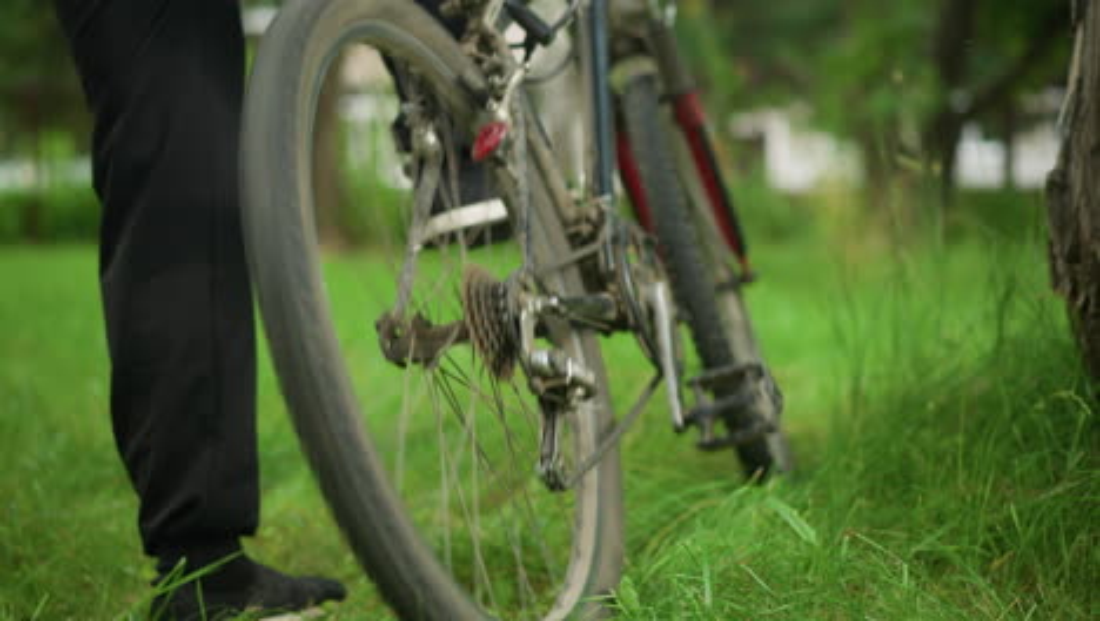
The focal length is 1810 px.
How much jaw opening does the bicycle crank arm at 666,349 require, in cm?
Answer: roughly 2.5 cm
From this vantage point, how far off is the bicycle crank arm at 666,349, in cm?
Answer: 229.1 cm or so.
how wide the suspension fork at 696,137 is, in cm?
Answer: About 12.2 cm, judging by the image.
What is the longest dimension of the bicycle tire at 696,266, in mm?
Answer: around 586 mm
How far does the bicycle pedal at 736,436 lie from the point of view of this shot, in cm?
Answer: It's about 246.5 cm away.
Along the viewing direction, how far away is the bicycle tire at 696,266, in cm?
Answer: I'd estimate 254.8 cm.
